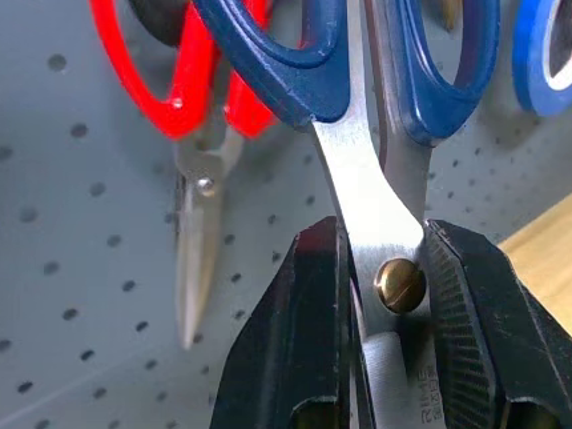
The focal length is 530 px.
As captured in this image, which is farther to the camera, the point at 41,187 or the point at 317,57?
the point at 41,187

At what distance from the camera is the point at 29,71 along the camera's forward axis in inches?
7.21

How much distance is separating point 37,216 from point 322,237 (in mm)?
153

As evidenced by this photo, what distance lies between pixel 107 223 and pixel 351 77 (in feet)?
0.503

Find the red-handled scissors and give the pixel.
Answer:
(196,29)

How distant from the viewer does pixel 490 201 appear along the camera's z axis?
40.7 centimetres

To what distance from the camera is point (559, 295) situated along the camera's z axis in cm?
38.1

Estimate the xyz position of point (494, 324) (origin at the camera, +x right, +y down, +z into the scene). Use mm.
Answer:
(27, 14, 66)

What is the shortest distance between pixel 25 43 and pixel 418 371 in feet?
0.538

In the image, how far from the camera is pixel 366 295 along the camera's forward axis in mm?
88

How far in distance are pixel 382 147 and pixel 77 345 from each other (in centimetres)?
19.7

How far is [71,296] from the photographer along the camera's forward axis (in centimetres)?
23.2

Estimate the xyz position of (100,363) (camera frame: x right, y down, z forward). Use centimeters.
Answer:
(-8.7, 7.0, 25.8)

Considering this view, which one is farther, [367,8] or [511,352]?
[367,8]

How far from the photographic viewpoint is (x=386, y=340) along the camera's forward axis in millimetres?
88

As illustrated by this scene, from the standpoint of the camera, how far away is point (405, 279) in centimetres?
8.9

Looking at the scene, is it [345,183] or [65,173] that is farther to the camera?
[65,173]

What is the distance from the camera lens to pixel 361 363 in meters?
0.088
